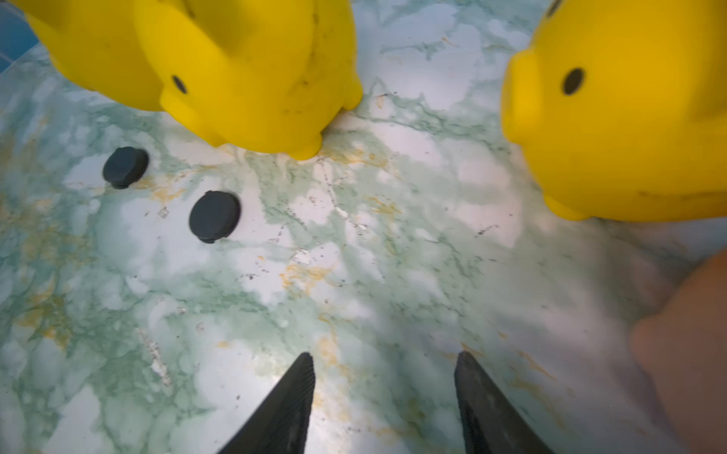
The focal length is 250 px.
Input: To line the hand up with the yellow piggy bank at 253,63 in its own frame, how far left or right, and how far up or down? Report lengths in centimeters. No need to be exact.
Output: Shift 6 centimeters to the left and 10 centimeters up.
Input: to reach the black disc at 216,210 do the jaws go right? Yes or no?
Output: no
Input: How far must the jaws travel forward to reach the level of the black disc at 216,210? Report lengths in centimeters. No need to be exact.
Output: 10 centimeters more.
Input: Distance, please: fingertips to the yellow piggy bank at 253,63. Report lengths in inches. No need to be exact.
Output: Roughly 5 inches.
